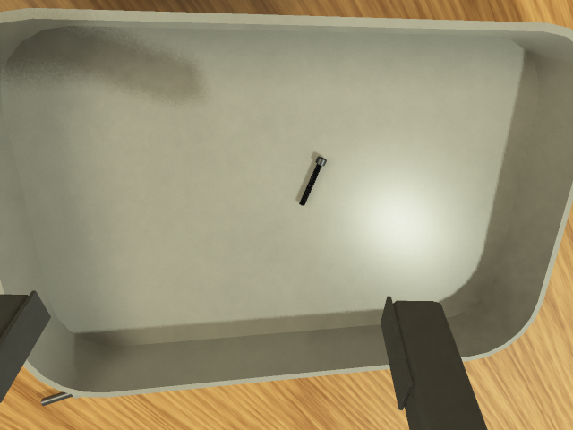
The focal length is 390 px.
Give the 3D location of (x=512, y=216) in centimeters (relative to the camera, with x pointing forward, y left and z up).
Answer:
(20.8, -11.9, -0.1)

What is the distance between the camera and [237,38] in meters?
0.159

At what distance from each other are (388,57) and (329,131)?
1.55 inches

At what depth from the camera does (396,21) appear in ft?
0.447

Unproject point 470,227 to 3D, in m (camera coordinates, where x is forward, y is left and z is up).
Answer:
(0.208, -0.097, -0.006)

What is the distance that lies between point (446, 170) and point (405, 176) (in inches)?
0.83

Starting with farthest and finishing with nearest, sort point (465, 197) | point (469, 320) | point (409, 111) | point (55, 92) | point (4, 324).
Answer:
1. point (469, 320)
2. point (465, 197)
3. point (409, 111)
4. point (55, 92)
5. point (4, 324)

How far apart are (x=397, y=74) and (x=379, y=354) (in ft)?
0.443

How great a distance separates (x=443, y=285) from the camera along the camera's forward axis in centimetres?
22.0

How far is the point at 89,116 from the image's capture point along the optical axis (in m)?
0.162

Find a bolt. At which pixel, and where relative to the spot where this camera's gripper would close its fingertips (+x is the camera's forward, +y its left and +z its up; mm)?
(313, 177), offset (77, -32, 41)

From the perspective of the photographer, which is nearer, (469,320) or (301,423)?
(469,320)

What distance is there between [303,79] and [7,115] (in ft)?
0.393

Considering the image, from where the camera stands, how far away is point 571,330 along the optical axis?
251 millimetres

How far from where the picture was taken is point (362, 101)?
0.176 meters

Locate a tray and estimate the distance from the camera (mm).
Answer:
(221,168), 177 mm

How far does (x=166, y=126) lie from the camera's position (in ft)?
0.549

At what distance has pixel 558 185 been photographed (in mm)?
178

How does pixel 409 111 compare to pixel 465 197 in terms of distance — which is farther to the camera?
pixel 465 197
